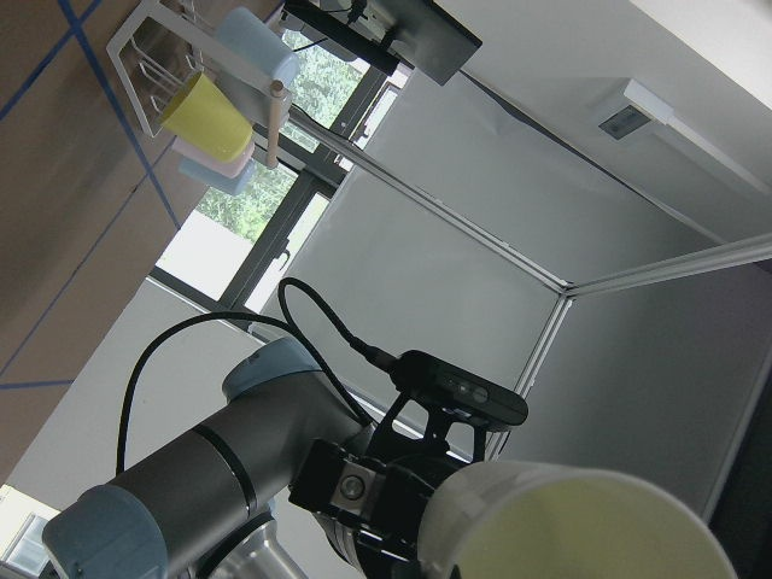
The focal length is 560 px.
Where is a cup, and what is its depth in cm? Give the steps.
Location: (199, 115)
Edge pixels: (189, 142), (229, 101)
Apparent size = sqrt((229 - 189)**2 + (142 - 101)**2) = 57 px
Actual size ~ 6.3 cm
Depth = focal length * actual size / apparent size = 560 * 6.3 / 57 = 61.9 cm
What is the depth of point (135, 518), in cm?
37.6
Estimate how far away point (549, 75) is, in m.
2.64
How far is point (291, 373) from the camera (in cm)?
46.9
